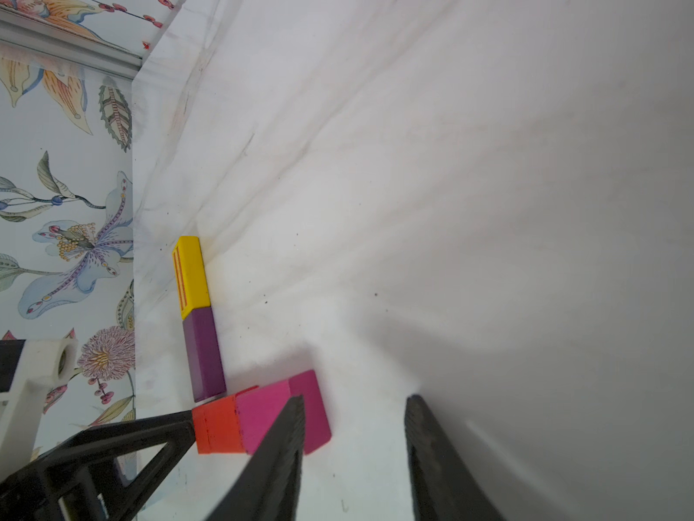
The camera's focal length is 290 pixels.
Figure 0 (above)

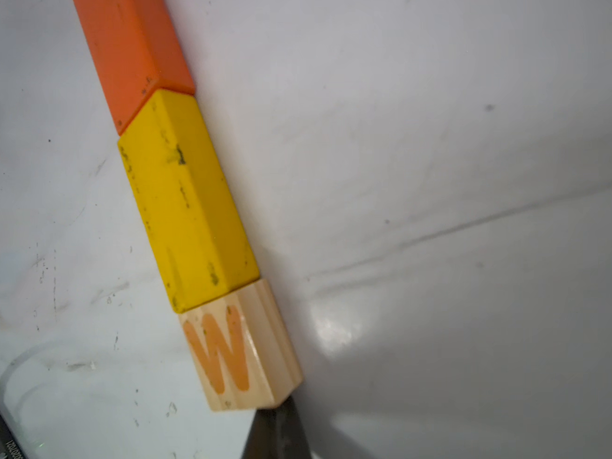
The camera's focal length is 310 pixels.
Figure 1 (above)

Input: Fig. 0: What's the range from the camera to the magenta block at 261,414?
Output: About 13.9 centimeters from the camera.
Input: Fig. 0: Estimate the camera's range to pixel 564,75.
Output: Pixel 564,75 sits about 6.2 centimeters away.
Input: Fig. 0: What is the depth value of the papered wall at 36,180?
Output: Estimated at 42.0 centimeters.
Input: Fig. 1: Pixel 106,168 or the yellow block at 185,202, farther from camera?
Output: Pixel 106,168 is further away.
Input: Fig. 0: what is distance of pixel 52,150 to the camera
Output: Close to 42.5 centimeters.
